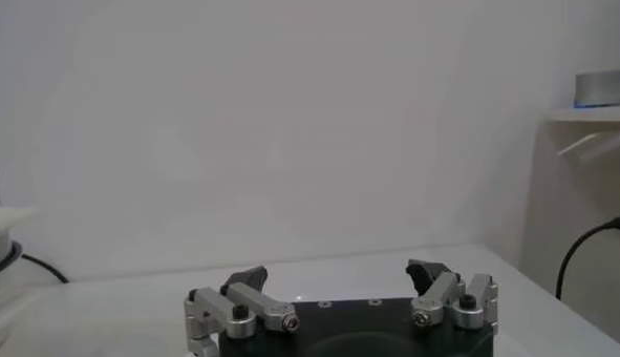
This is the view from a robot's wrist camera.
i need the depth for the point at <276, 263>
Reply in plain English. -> The depth of the point at <276, 263> is 59.9 cm.
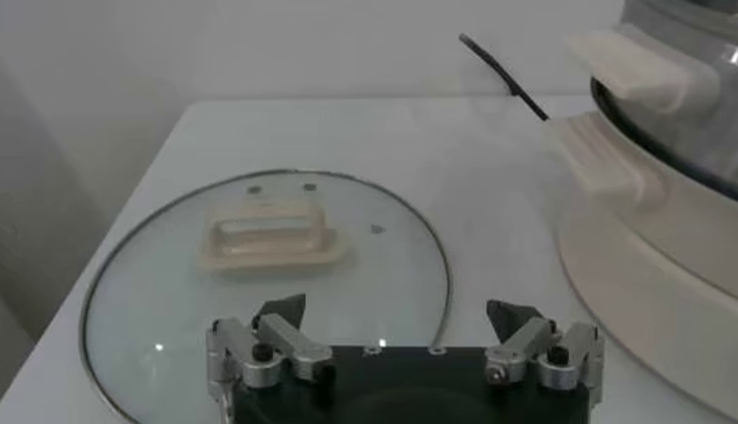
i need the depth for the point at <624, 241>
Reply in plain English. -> The depth of the point at <624, 241> is 28.8 cm.
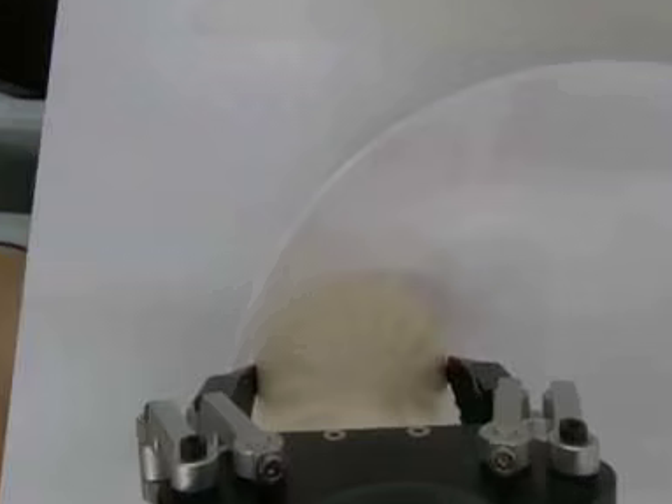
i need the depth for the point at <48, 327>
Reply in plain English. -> The depth of the point at <48, 327> is 26.5 cm.
